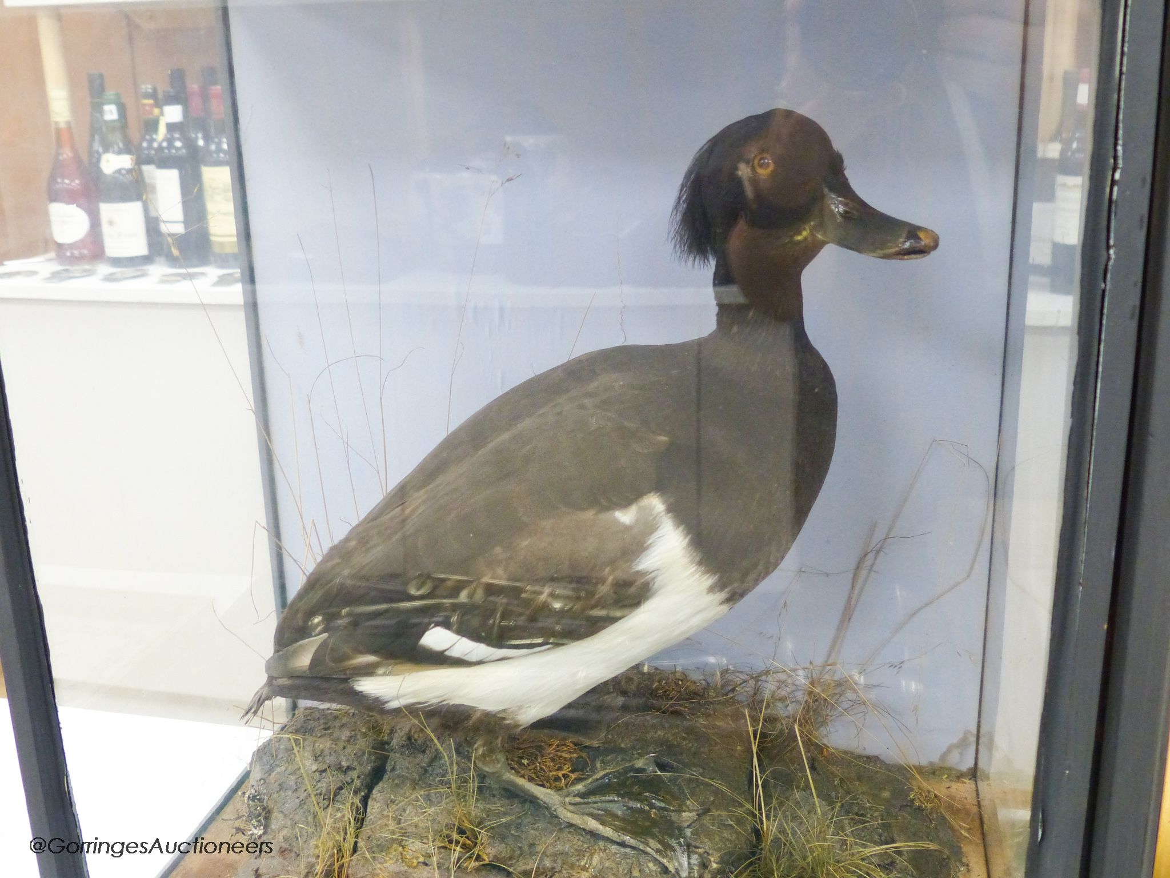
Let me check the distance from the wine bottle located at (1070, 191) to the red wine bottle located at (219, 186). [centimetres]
132
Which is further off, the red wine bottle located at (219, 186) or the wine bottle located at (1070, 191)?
red wine bottle
